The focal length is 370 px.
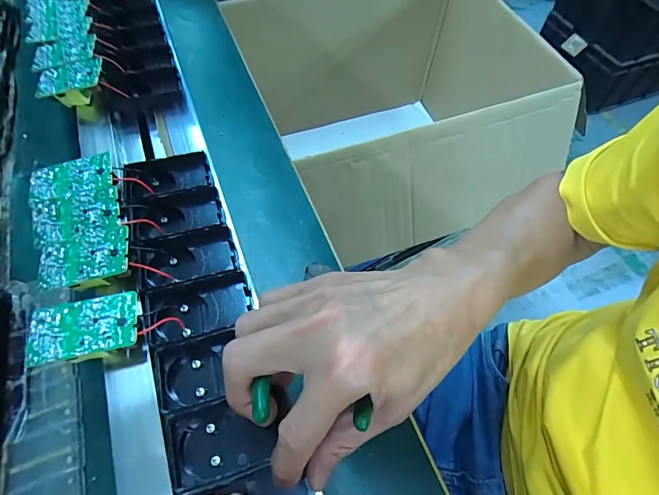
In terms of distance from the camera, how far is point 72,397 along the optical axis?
0.29 meters

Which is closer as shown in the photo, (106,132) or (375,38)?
(106,132)

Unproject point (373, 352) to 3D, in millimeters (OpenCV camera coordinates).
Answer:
(21, 50, 180)

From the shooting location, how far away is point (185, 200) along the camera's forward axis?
31.7cm

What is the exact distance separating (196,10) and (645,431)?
779 mm

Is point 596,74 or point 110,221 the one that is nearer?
point 110,221

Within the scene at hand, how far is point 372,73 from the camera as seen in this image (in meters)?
1.04

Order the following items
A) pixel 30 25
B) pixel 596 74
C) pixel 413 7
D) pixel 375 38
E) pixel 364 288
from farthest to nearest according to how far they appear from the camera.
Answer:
pixel 596 74
pixel 375 38
pixel 413 7
pixel 30 25
pixel 364 288

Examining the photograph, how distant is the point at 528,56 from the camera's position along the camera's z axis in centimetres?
103.6

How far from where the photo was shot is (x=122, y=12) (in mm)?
452

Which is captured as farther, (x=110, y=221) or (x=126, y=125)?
(x=126, y=125)

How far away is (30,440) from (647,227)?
0.47 m

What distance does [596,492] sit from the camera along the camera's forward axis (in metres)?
0.30

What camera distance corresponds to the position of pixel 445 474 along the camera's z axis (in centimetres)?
39.0

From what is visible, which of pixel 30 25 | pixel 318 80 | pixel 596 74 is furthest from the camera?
pixel 596 74

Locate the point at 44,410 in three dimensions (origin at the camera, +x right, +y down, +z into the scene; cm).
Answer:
(-21.6, 12.4, 28.4)

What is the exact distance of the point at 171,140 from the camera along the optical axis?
38.8cm

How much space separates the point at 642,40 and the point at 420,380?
1795mm

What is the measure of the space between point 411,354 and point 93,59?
1.320 ft

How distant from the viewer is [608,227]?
0.956 ft

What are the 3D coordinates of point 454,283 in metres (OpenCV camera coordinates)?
(0.074, 0.021, 0.222)

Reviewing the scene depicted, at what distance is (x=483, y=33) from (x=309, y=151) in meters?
0.53

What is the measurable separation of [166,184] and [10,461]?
0.24 metres
